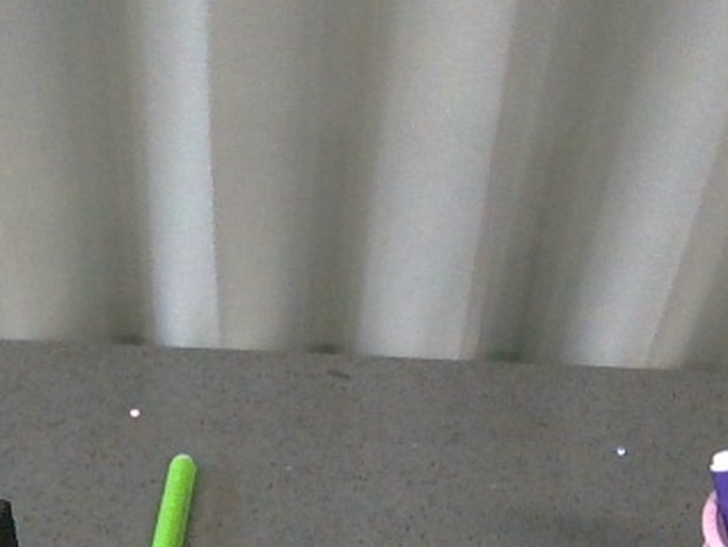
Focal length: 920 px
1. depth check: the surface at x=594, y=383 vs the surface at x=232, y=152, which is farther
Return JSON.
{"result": "surface at x=594, y=383"}
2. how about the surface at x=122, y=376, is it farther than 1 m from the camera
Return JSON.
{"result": false}
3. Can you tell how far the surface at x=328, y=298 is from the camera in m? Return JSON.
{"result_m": 0.659}
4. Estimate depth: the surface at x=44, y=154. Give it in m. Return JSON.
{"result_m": 0.589}
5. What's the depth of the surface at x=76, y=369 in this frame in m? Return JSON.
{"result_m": 0.611}
